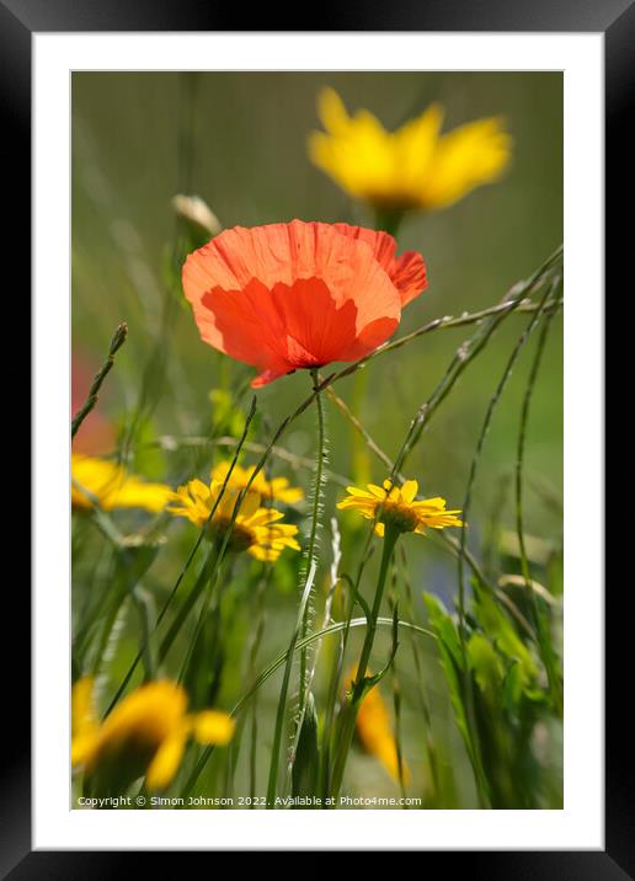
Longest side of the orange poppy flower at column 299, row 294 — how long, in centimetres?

Roughly 6.8 centimetres at its longest.

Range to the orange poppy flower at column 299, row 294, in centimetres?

43.2 centimetres from the camera.

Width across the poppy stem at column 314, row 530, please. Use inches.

0.1 inches

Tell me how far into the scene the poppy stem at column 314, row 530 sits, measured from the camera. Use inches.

Around 17.8 inches.

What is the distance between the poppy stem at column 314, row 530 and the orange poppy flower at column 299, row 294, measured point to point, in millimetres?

~71 millimetres

